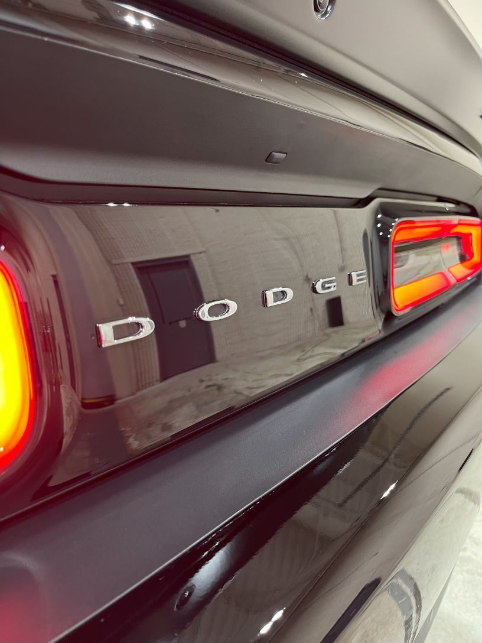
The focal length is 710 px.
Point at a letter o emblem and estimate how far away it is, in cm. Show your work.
Position in the image: (216, 309)
Edges: (194, 314), (237, 305)
Size in pixels = sqrt((237 - 194)**2 + (314 - 305)**2) = 44 px
Real size ~ 4.7 cm
Depth = focal length * real size / size in pixels = 710 * 4.7 / 44 = 75.8 cm
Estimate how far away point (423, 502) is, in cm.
85.1
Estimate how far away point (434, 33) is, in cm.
101.2
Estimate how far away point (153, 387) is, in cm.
71.4
